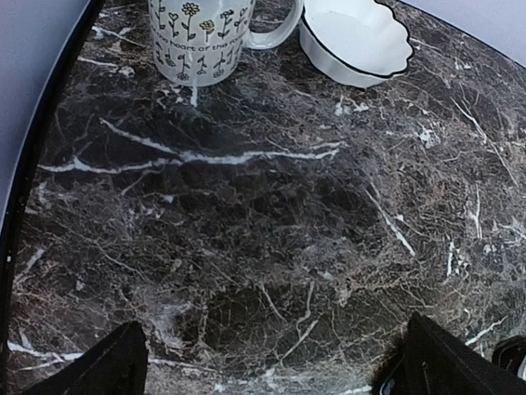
Prompt: The white cup stays put; to reach it, must the white scalloped bowl at (352, 36) move farther from the camera or closer to it?
Response: closer

Prompt: Compared to the white scalloped bowl at (352, 36), is the white cup more to the left or to the right in this photo?
Response: left

